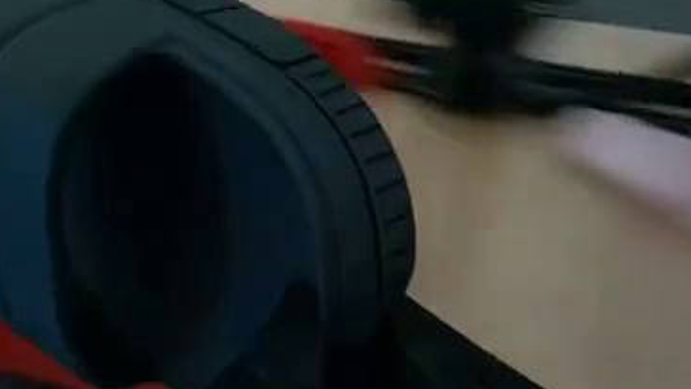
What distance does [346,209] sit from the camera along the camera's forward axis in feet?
0.284

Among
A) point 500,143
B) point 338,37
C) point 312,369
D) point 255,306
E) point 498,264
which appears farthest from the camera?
point 500,143

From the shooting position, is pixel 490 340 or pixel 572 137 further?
pixel 572 137

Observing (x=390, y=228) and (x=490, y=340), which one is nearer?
(x=390, y=228)

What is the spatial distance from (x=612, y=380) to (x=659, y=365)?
0.154 feet

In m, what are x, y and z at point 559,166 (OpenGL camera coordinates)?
(0.236, 0.031, -0.710)

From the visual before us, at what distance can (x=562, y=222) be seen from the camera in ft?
2.171

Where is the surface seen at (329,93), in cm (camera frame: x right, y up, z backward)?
(-0.3, 1.5, -9.5)

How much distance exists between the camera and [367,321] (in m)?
0.089

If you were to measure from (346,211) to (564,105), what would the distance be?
70.3cm

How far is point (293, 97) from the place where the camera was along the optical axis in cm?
9.3

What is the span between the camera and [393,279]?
89 mm

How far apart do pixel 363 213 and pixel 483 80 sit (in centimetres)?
69.6

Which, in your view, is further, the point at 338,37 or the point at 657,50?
the point at 657,50

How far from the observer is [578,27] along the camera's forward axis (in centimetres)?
84.6

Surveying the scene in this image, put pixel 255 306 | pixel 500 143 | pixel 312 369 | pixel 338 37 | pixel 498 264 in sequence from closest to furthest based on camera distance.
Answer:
pixel 312 369, pixel 255 306, pixel 338 37, pixel 498 264, pixel 500 143

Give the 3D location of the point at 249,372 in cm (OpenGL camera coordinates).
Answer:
(-1.1, -2.1, -7.0)

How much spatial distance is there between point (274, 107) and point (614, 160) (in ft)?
2.158

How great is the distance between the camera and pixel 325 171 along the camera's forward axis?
87 mm

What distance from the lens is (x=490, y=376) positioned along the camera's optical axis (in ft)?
0.235

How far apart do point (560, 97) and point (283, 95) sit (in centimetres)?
70.4

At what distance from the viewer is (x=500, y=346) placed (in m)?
0.575

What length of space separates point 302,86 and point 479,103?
0.690 meters
